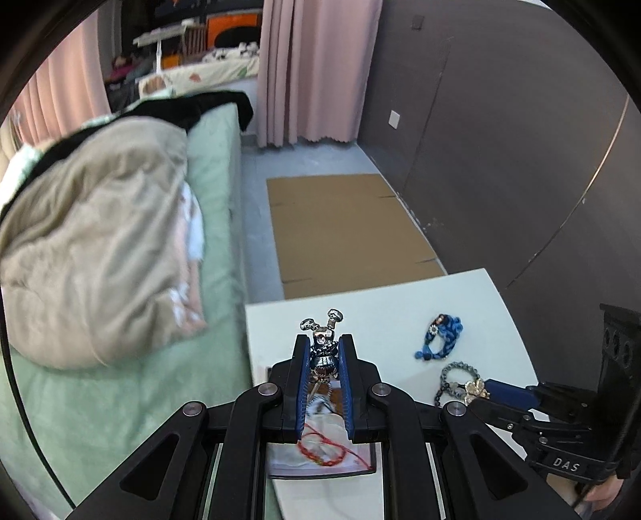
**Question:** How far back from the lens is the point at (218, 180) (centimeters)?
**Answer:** About 52.0 cm.

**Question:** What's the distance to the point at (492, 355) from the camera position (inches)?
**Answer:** About 12.4 in.

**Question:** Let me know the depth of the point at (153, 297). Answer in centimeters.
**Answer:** About 27.8 cm.

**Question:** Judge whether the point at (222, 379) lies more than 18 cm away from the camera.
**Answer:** Yes.

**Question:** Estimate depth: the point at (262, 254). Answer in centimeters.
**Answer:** About 95.9 cm.

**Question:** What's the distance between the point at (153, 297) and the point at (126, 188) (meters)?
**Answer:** About 0.261 m.

